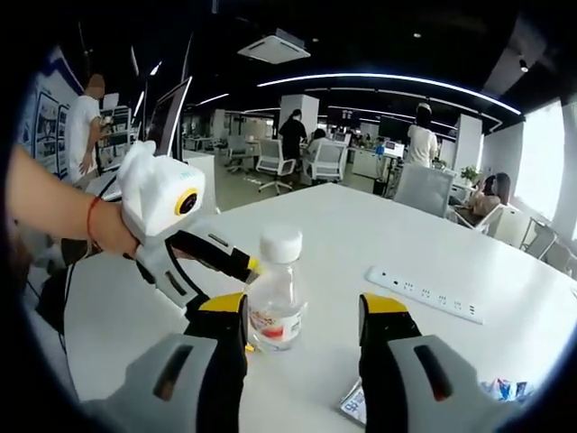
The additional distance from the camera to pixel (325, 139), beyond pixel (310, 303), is 2.4 metres.
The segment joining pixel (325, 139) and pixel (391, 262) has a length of 2.6 metres.
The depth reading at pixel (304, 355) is 0.2 metres.
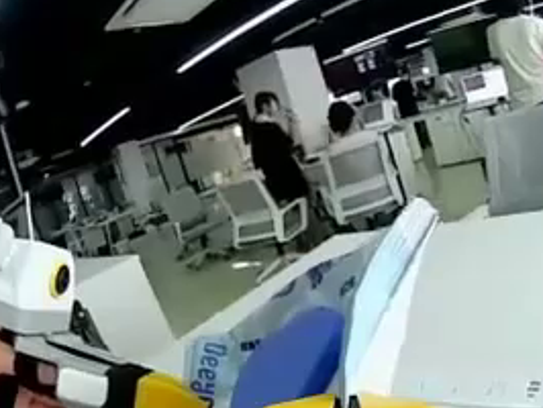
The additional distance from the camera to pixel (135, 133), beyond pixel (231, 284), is 1.5 metres.
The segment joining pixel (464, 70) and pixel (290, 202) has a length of 1.7 metres.
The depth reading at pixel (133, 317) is 2.1 metres.
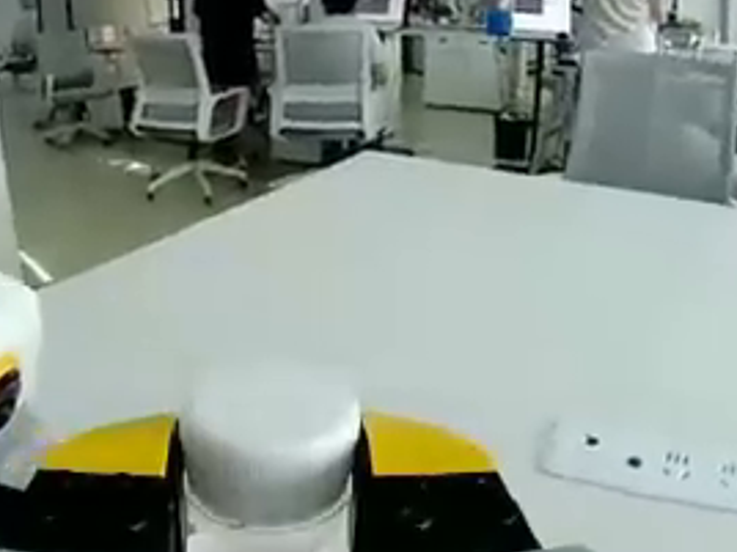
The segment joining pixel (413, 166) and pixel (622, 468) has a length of 0.7 metres.
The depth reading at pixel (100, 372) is 0.4 metres.
